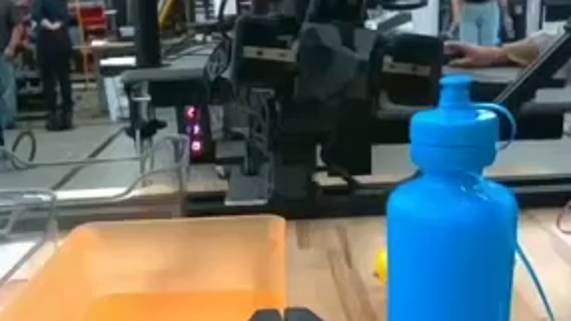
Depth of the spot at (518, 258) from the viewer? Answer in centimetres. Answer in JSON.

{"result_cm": 62.5}

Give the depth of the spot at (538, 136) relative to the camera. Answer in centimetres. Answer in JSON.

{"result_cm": 108.7}

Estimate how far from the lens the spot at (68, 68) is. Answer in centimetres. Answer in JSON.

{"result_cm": 467.0}

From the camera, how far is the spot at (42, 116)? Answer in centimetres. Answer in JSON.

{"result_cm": 479.6}

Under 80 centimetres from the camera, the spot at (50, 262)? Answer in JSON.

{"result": true}

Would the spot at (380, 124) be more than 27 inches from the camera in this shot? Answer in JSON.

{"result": true}

